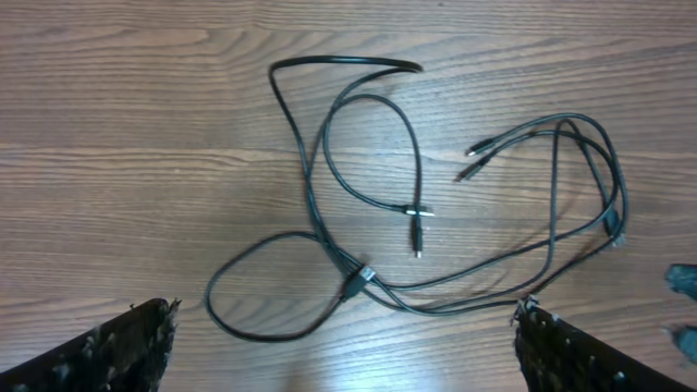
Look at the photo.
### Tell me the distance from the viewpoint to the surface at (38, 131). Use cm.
36.9

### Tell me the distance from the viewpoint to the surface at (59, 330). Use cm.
38.5

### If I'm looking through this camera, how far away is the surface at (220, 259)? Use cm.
38.1

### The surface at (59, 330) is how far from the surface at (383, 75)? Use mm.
448

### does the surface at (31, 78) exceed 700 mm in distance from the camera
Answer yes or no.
No.

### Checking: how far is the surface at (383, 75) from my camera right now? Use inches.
14.6

